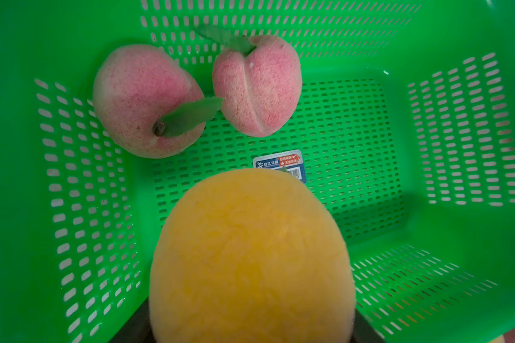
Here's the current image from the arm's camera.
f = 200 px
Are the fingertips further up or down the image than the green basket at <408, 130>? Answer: down
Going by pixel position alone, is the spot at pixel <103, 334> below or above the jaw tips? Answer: below
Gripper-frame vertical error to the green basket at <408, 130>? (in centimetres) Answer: up: 2.2 centimetres
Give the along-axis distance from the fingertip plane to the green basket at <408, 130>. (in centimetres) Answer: ~17.6 centimetres
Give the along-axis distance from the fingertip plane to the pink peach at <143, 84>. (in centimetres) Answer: ~6.1 centimetres
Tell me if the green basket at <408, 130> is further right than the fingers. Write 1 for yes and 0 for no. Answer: 1
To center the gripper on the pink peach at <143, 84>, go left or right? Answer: left
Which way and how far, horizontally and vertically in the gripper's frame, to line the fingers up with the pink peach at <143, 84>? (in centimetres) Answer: left: 5.6 centimetres and up: 7.8 centimetres
